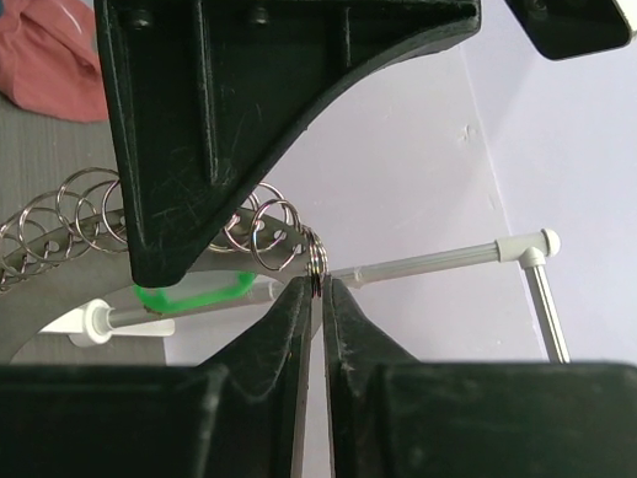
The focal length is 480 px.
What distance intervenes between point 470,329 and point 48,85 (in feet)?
2.241

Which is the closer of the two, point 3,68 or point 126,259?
point 126,259

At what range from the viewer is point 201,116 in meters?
0.129

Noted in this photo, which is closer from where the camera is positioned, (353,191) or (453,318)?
(453,318)

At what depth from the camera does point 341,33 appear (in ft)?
0.412

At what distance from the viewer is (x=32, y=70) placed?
1.968 ft

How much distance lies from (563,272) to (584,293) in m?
0.041

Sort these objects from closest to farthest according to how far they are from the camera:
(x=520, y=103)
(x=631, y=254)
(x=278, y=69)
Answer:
(x=278, y=69) → (x=631, y=254) → (x=520, y=103)

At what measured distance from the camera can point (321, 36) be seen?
12.9 centimetres

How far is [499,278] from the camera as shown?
73.2cm

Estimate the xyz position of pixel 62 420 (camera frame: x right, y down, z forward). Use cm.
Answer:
(-1.7, 1.2, 3.2)

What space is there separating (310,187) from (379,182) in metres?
0.116

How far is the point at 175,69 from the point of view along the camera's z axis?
12.5 cm

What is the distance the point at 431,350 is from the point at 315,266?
635 millimetres

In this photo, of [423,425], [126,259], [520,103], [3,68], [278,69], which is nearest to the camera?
[423,425]

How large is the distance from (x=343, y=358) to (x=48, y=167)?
64.9cm

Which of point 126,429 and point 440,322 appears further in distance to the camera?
point 440,322

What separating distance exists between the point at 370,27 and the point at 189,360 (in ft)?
2.506

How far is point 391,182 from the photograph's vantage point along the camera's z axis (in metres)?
0.788

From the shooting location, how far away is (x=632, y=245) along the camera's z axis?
0.703 meters

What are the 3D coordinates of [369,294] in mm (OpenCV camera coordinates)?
(81, 87, 770)

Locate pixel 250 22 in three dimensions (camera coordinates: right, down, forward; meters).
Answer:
(-0.017, -0.055, 0.120)

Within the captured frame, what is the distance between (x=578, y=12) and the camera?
14.2 cm
